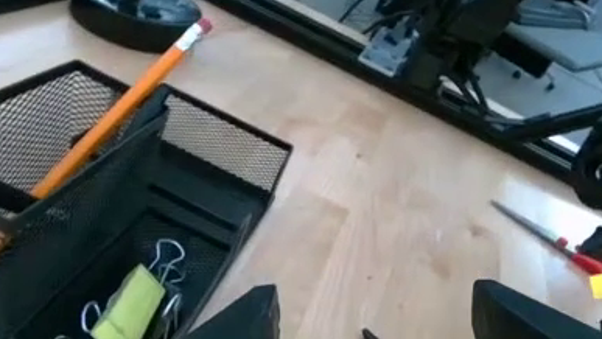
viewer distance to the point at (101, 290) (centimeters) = 23.7
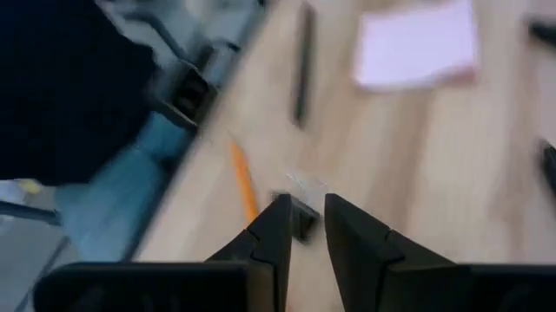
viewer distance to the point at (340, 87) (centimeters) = 21.7
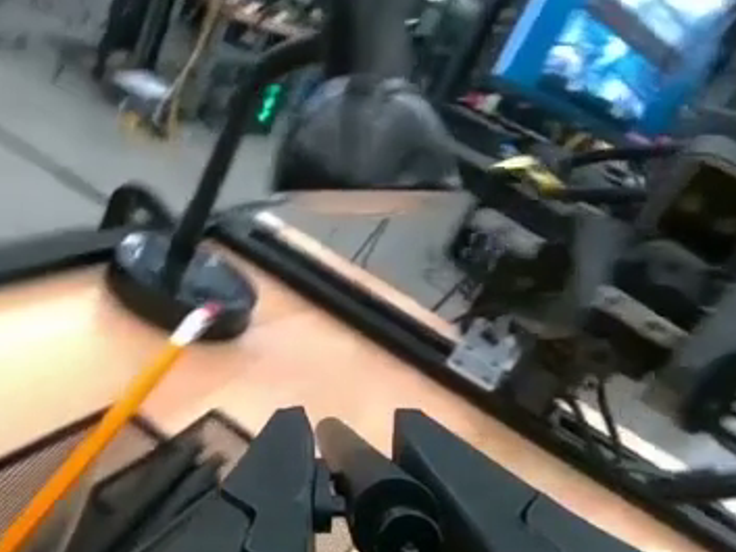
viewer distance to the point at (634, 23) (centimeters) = 130.4
